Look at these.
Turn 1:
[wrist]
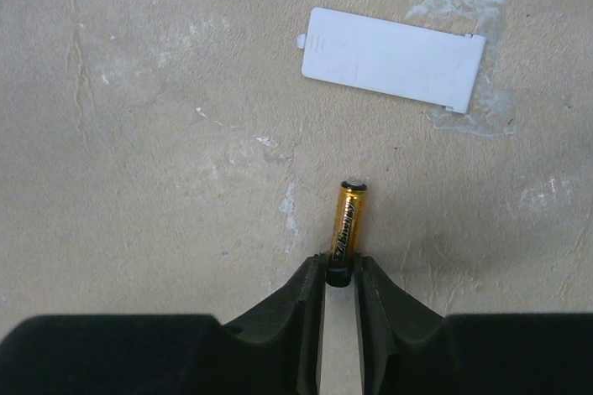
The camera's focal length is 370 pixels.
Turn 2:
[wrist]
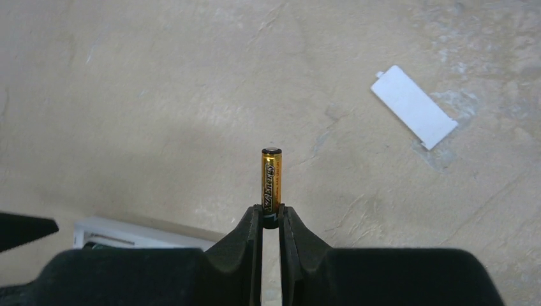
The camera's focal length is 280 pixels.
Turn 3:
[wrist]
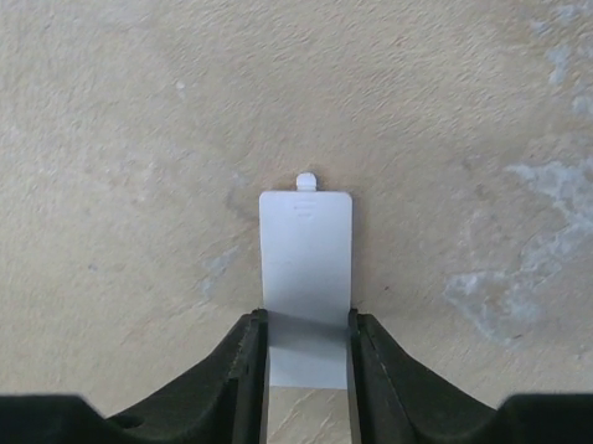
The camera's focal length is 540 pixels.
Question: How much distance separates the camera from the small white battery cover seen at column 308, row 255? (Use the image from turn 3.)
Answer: I'd estimate 14.5 centimeters.

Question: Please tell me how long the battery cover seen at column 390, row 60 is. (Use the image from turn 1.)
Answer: Around 6.4 centimeters, longest side.

